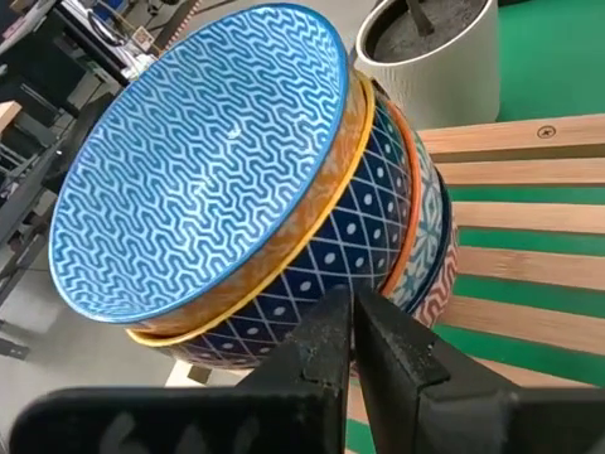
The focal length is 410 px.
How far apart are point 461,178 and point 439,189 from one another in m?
0.098

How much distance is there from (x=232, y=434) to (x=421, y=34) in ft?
1.408

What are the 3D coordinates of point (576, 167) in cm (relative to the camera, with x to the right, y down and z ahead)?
(13.4, -2.9, 19.4)

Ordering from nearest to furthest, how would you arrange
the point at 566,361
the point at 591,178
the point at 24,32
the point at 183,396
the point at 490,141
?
the point at 183,396
the point at 566,361
the point at 591,178
the point at 490,141
the point at 24,32

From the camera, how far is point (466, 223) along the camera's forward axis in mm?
210

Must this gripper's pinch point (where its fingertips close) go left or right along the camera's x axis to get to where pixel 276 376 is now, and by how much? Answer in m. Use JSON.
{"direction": "left", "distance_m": 0.017}

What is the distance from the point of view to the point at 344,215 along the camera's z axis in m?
0.103

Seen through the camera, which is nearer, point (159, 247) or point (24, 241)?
point (159, 247)

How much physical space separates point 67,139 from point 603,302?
2.462 m

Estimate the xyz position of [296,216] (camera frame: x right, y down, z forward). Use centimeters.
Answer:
(-0.1, -0.2, 9.6)

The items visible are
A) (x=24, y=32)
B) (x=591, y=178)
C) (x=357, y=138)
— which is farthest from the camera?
(x=24, y=32)

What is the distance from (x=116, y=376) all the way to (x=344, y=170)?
193.6 centimetres

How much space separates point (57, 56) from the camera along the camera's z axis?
238.1 centimetres

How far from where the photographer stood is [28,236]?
2.406 m

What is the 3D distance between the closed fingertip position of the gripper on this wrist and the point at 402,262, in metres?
0.023

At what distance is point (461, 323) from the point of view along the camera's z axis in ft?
0.604

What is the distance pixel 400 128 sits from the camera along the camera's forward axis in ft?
0.420

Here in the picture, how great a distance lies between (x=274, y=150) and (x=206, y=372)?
15.5 centimetres

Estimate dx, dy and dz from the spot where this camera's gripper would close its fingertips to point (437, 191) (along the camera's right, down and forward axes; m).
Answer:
(0.033, -0.032, 0.028)

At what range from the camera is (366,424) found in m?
0.185

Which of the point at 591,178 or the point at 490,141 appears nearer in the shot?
the point at 591,178

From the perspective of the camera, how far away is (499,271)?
0.614 feet

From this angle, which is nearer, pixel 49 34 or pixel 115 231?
pixel 115 231

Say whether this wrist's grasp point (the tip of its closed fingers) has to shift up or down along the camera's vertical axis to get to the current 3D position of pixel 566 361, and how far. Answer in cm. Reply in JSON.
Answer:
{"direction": "down", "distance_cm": 3.4}

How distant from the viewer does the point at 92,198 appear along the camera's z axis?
159 millimetres

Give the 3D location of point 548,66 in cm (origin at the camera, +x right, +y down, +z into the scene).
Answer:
(27.4, -17.8, 44.3)

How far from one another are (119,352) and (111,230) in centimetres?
189.0
